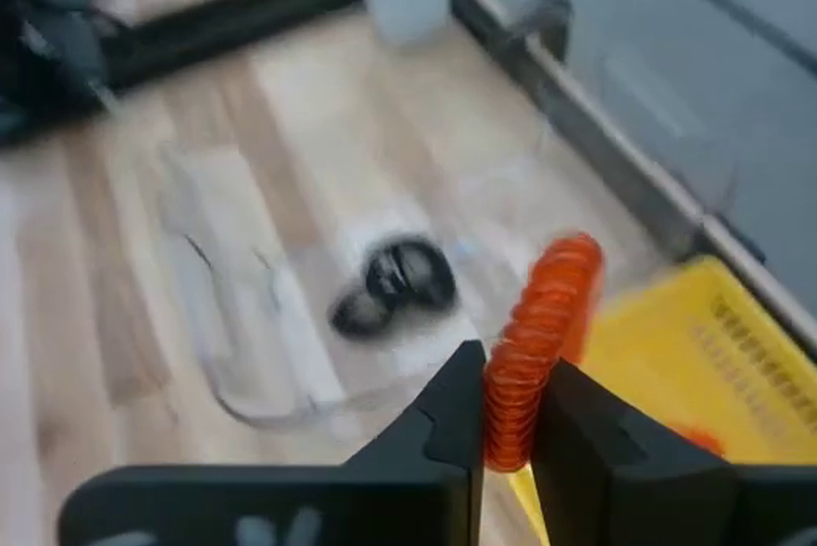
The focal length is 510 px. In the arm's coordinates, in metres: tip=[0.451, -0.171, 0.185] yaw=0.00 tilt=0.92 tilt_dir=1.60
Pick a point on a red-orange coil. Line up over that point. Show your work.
Red-orange coil: pixel (511, 403)
Where the gripper would land: (489, 496)
Offset right in the picture ≈ -0.001 m
Offset up in the picture ≈ -0.015 m (measured in the arm's xy plane; from this camera angle, the point appears above the landing spot)
Picture right, in the arm's axes = (cos(yaw), sin(yaw)) = (cos(0.00), sin(0.00)) = (1.000, 0.000)
Picture up, in the arm's axes = (-sin(yaw), cos(yaw)) = (0.000, 1.000)
Move = offset right × picture right + offset up × picture up = -0.001 × (1.000, 0.000) + (-0.015) × (0.000, 1.000) = (-0.001, -0.015) m
Goal = tip + move = (0.451, -0.171) + (-0.001, -0.015) = (0.450, -0.186) m
Distance to move = √((-0.001)² + (-0.015)²) = 0.015 m
Already lined up (within 0.02 m)? 0.015 < 0.02, so yes
